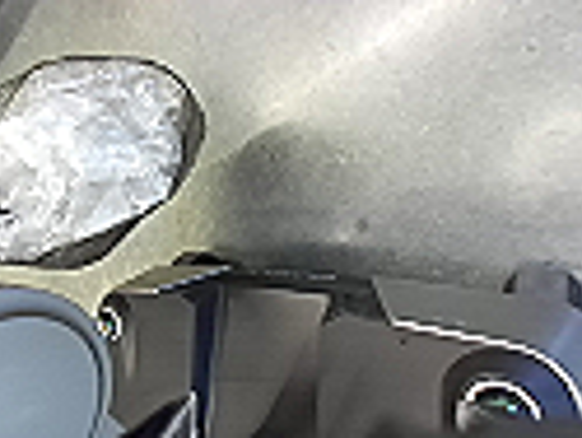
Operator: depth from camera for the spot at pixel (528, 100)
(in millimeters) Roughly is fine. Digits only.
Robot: 576
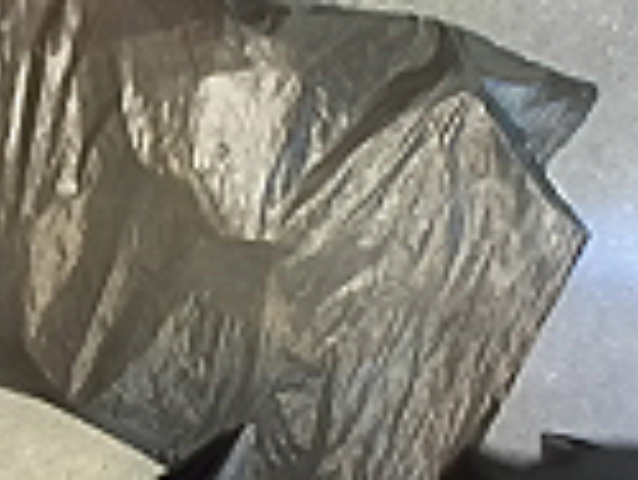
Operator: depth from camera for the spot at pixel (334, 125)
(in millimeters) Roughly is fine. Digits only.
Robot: 144
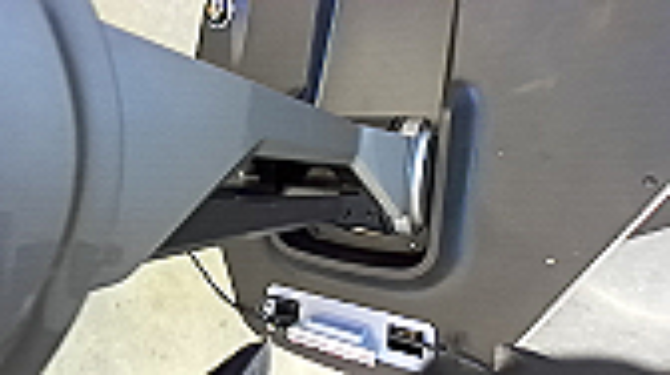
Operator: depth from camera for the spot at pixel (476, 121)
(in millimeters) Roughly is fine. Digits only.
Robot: 381
